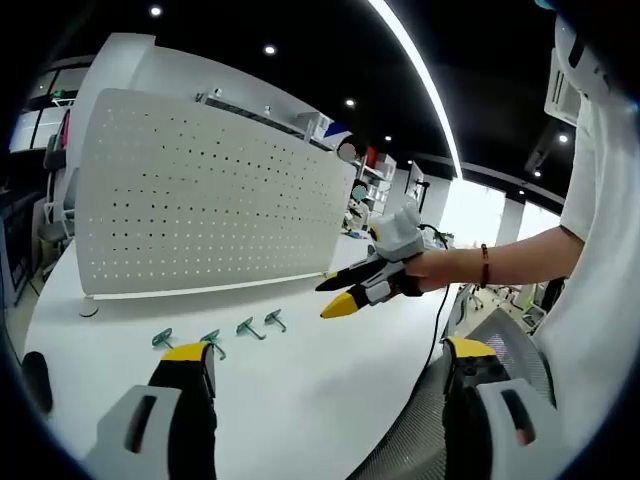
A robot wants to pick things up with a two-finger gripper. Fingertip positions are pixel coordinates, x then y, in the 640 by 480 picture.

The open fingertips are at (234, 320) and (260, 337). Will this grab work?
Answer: Yes

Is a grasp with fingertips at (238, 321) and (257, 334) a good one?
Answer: Yes

